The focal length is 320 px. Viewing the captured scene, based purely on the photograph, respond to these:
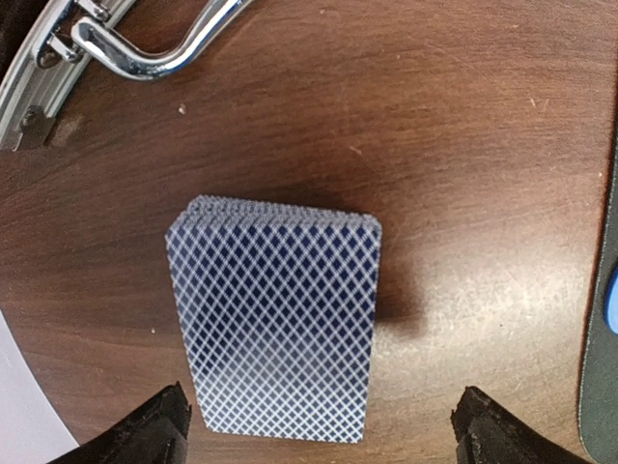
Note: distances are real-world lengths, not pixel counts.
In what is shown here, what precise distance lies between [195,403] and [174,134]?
0.114m

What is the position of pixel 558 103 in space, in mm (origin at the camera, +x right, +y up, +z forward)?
(90, 51, 91)

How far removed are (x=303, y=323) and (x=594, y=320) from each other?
0.135 metres

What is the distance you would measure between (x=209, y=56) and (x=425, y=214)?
0.292 ft

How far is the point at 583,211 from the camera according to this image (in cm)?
10.1

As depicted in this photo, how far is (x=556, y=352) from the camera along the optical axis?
0.119 m

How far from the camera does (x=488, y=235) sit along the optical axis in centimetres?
10.5

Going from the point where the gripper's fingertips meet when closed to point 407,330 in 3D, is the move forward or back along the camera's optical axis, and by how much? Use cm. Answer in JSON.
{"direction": "forward", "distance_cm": 2.3}

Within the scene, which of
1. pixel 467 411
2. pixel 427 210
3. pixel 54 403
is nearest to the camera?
pixel 467 411

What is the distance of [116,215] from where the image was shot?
106mm

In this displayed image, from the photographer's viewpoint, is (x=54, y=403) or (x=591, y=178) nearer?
(x=591, y=178)

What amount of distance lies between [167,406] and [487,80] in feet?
0.477

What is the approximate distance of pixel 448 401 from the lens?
12.6 centimetres

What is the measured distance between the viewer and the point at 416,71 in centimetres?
9.1

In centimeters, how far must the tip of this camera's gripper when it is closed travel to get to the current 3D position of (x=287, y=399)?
1.7

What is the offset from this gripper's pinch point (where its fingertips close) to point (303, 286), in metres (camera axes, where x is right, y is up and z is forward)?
(-0.005, 0.040, 0.000)

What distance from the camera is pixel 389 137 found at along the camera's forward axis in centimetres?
9.8

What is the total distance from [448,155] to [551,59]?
0.199 ft

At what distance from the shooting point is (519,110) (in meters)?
0.093

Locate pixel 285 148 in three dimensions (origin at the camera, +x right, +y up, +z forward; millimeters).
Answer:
(-10, 29, 99)

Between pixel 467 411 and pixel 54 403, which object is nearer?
pixel 467 411

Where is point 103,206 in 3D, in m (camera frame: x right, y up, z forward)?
(-0.081, 0.013, 0.105)

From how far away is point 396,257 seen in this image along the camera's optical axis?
10.8cm

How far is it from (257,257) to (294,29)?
0.073 m

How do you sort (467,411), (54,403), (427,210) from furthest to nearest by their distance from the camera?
(54,403) → (427,210) → (467,411)

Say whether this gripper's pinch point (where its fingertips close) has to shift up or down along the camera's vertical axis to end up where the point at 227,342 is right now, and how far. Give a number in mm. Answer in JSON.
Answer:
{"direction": "up", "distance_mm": 20}
